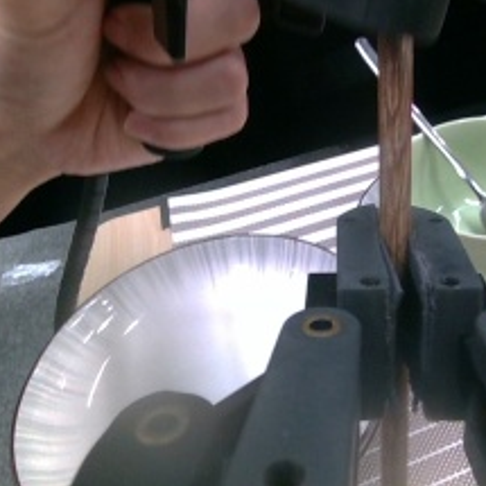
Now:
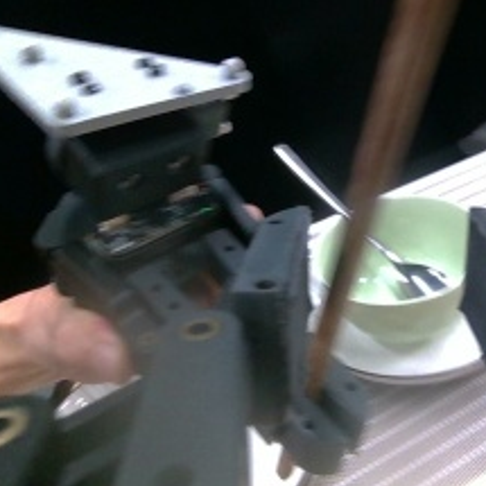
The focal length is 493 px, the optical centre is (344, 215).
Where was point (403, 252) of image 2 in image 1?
out of view
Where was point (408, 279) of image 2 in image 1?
out of view
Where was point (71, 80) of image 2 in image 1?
out of view
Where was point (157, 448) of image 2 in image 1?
on the gripper
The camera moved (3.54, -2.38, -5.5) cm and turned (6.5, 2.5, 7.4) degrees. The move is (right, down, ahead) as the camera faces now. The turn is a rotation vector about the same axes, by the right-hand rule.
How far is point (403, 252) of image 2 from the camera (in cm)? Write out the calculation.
In image 1: out of view, so can't triangulate
Estimated depth ≈ 39.8 cm
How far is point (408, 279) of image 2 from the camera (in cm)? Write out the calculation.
In image 1: out of view, so can't triangulate
Estimated depth ≈ 36.6 cm
